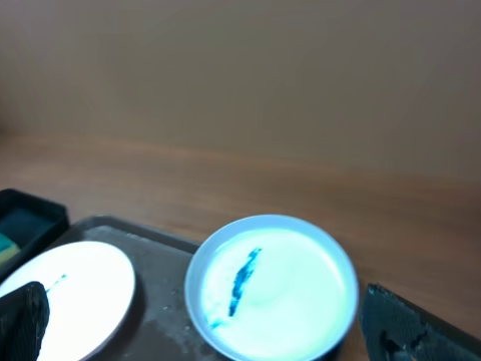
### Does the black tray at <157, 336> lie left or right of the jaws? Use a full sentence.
Relative to the end effector, the black tray at <157, 336> falls on the left.

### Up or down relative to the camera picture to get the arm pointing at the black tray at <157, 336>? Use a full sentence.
In my own camera frame, to point at the black tray at <157, 336> I have to go down.

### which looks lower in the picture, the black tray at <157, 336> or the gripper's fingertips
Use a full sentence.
The black tray at <157, 336> is lower in the picture.

